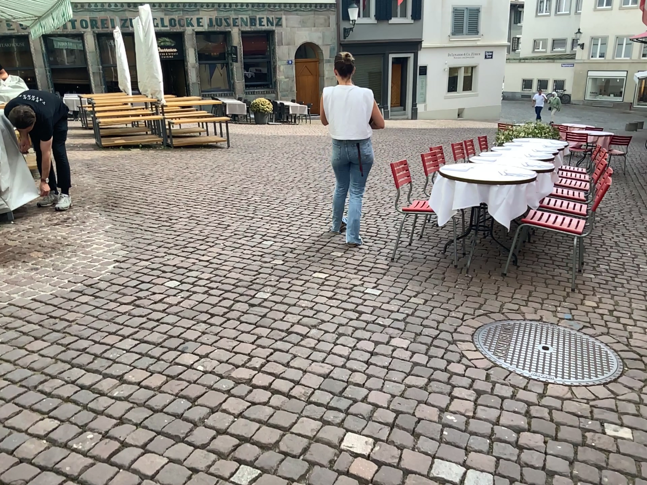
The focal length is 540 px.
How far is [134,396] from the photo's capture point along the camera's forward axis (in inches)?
89.6

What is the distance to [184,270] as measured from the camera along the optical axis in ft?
12.5

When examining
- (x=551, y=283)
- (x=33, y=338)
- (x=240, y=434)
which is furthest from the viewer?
(x=551, y=283)

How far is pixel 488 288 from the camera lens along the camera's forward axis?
3.74 m

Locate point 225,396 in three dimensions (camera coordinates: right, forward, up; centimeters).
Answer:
(-40, 230, -66)

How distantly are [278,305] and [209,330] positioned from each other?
51 cm

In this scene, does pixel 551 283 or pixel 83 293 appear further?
pixel 551 283

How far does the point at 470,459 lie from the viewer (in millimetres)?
1976

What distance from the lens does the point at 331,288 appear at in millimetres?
3604

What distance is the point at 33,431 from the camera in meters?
2.05

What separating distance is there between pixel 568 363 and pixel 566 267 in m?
1.78

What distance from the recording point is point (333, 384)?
8.01 ft

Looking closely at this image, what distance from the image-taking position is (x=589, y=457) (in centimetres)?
203

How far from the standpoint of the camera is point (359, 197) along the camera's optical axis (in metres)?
4.63

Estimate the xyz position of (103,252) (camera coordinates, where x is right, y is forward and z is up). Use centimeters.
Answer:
(-165, 414, -8)

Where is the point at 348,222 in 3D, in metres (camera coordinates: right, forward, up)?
(0.27, 4.72, 0.18)

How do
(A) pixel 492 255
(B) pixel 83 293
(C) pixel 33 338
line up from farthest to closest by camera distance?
(A) pixel 492 255
(B) pixel 83 293
(C) pixel 33 338

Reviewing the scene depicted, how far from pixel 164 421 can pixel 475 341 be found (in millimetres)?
1670

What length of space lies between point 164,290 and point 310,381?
1.40 m

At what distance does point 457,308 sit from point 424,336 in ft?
1.66

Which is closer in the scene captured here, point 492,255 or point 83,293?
point 83,293

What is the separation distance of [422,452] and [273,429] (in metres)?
0.57

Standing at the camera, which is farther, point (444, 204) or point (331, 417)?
point (444, 204)
